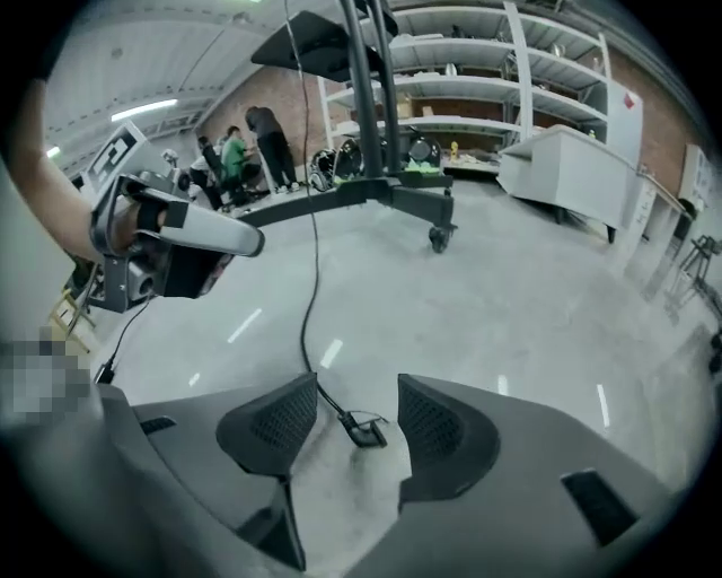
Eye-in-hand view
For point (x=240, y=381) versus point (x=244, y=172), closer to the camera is point (x=240, y=381).
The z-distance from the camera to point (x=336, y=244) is 433 mm.
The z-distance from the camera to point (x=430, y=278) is 282 mm.
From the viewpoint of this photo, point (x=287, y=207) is 436 mm away.
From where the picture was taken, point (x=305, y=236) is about 521 mm away.
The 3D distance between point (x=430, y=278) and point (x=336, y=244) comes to 255 mm.
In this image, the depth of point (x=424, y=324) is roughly 213 mm.
